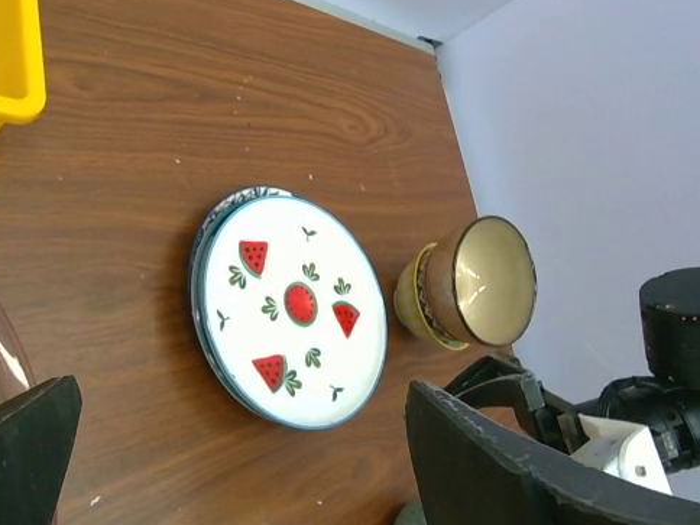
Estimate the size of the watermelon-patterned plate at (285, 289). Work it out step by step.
True size ≈ 20.5 cm
Edge pixels: (241, 204), (339, 423)
Size in pixels = sqrt((339 - 241)^2 + (423 - 204)^2) = 240 px
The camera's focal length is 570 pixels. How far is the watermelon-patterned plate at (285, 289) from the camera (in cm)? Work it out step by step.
Distance = focal length * true size / size in pixels = 570 * 20.5 / 240 = 48.7 cm
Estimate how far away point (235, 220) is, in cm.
46.7
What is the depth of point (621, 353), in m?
0.769
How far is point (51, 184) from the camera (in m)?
0.412
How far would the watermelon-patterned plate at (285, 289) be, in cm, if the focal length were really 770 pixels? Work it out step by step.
Distance = focal length * true size / size in pixels = 770 * 20.5 / 240 = 65.8 cm
